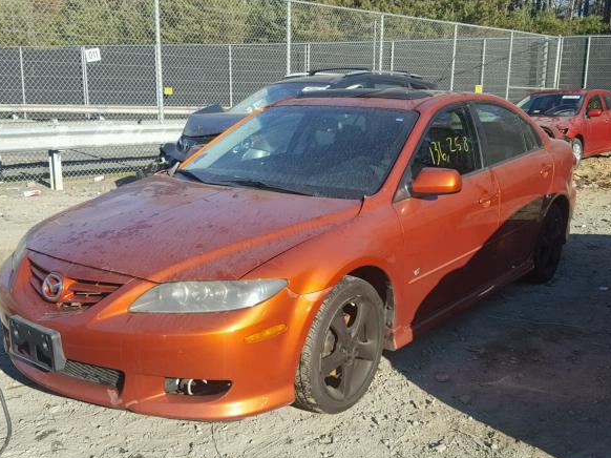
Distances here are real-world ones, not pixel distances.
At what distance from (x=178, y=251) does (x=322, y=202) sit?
0.89 metres

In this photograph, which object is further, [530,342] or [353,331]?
[530,342]

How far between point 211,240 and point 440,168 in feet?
4.84

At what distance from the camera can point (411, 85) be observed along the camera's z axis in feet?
31.2

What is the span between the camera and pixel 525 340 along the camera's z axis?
444cm

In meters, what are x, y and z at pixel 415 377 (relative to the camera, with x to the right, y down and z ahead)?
(0.64, 0.87, 3.87)

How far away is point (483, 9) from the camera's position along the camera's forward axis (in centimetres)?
3807

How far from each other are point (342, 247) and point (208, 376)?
0.91 m

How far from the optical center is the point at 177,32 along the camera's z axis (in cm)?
1468

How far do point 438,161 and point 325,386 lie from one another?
66.2 inches

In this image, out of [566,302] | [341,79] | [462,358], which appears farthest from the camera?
[341,79]

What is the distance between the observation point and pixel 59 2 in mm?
10556

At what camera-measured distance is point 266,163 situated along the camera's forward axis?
13.8 feet

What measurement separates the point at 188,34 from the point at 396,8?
26773 mm

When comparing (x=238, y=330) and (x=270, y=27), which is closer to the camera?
(x=238, y=330)

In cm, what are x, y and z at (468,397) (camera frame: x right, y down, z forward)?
(90, 93, 365)

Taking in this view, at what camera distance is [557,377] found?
154 inches

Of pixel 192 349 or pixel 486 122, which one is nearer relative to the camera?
pixel 192 349

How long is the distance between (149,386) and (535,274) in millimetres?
3717

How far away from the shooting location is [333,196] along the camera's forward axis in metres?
3.68

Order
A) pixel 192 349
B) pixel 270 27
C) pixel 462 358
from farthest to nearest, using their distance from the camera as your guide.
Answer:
pixel 270 27, pixel 462 358, pixel 192 349

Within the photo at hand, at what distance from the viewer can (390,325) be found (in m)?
3.71

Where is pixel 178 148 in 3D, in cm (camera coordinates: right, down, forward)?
(-167, -106, 873)
